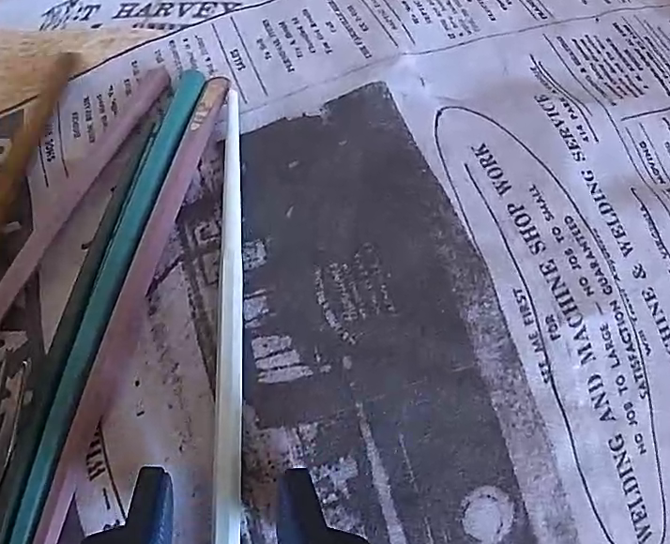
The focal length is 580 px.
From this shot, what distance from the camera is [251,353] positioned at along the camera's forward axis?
13.5 centimetres

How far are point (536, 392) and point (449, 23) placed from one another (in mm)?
125

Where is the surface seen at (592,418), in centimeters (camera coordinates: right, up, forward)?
(6.5, -3.3, 13.0)

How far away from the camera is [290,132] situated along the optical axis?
0.538 feet

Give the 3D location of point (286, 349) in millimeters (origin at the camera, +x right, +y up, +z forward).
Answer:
(-11, -18, 135)

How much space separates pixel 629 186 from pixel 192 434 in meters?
0.14

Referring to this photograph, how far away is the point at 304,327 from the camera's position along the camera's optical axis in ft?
0.45

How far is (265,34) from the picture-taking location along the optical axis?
18.4 centimetres

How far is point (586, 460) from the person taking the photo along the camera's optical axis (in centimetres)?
12.6

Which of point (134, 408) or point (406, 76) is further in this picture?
point (406, 76)

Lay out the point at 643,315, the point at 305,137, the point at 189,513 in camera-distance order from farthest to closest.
the point at 305,137 → the point at 643,315 → the point at 189,513

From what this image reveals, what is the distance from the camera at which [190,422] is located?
12.8 centimetres

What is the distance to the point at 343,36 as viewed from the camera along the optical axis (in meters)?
0.18

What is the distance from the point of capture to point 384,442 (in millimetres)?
127

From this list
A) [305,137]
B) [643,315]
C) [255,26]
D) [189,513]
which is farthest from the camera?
[255,26]

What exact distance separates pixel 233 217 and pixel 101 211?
0.131 feet

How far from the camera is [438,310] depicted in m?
0.14

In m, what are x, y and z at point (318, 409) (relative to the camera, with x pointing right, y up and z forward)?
(-0.003, -0.031, 0.130)

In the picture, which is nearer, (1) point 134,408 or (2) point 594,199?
(1) point 134,408

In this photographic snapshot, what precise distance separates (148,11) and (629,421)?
20.3cm

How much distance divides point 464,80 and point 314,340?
98 mm

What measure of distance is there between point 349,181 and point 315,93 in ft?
0.11

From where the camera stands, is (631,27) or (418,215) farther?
(631,27)
